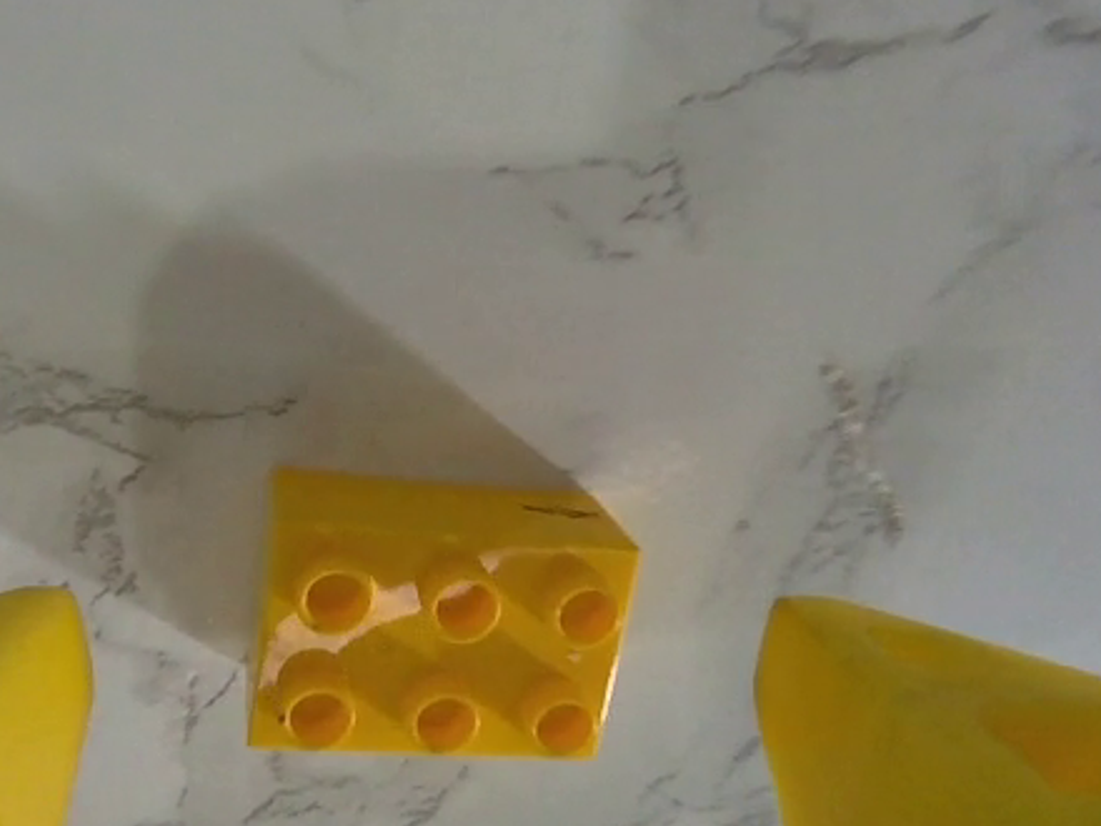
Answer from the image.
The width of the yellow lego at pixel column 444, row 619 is 0.045 meters.
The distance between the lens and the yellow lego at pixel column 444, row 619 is 0.122 meters.
